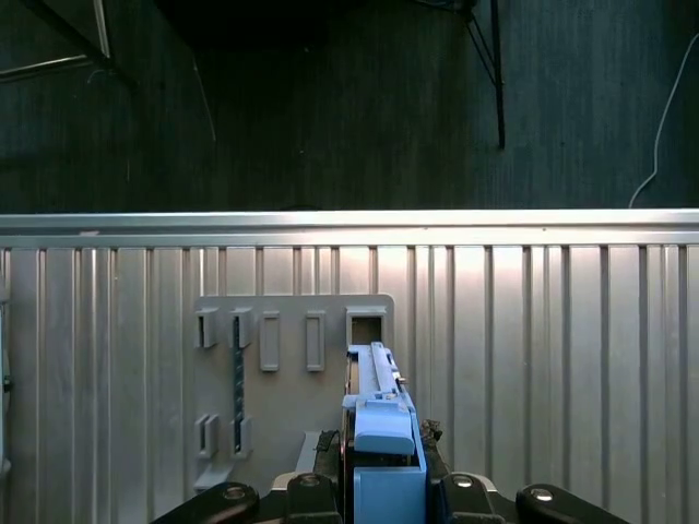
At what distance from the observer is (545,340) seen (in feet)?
1.436

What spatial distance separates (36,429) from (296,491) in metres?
0.492

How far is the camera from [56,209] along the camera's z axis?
128.1cm

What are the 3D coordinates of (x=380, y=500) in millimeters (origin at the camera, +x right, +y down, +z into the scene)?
(9, 67, 124)

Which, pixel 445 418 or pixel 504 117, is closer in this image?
pixel 445 418

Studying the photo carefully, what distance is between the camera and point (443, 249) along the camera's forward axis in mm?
442

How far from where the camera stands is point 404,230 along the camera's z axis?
0.443 m

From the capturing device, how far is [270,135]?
48.93 inches

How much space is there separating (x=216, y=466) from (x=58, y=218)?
0.307 m

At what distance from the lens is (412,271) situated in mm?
444

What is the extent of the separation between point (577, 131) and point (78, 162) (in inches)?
56.92

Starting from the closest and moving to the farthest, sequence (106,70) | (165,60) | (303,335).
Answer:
1. (303,335)
2. (106,70)
3. (165,60)

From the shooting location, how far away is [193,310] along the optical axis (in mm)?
447

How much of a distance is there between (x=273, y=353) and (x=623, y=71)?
129.2 cm

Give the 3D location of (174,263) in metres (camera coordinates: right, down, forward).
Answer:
(-0.182, -0.003, 0.451)

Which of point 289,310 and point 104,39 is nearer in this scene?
point 289,310

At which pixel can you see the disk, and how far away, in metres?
(377,431), 0.130 metres

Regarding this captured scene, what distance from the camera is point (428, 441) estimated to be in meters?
0.147
